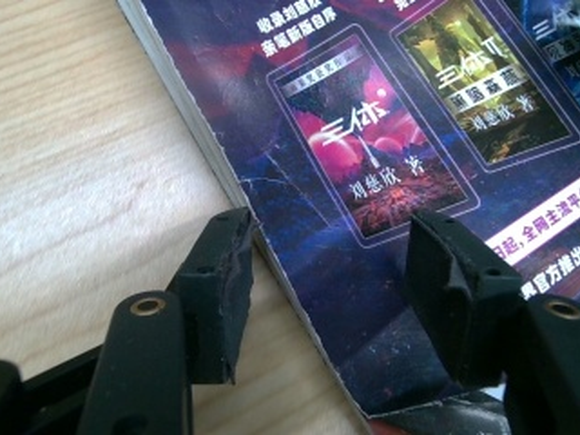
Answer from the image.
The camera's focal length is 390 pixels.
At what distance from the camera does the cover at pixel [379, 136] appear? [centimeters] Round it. 10 centimeters.
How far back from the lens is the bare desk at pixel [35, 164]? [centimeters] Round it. 11 centimeters.
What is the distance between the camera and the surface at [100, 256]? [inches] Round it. 4 inches.
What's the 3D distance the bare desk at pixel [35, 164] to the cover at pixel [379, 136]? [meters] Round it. 0.09 meters.
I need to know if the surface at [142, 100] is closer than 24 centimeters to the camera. Yes.
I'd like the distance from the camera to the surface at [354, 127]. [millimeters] 104 millimeters.
